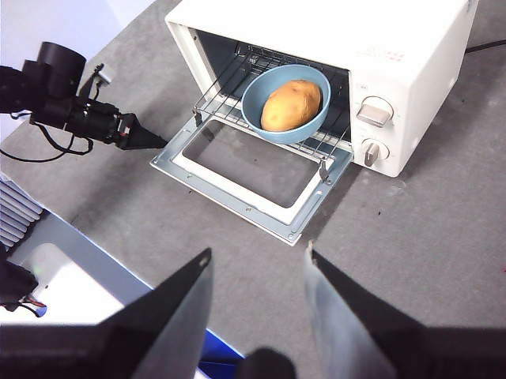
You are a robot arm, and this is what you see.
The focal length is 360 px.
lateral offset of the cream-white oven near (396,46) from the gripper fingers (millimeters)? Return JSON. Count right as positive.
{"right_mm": 142}
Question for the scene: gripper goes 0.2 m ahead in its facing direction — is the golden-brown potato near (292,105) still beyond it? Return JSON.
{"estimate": true}
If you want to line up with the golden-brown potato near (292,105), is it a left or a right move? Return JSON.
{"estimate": "right"}
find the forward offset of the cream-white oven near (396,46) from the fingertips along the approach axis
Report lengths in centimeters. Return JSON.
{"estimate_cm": 28}
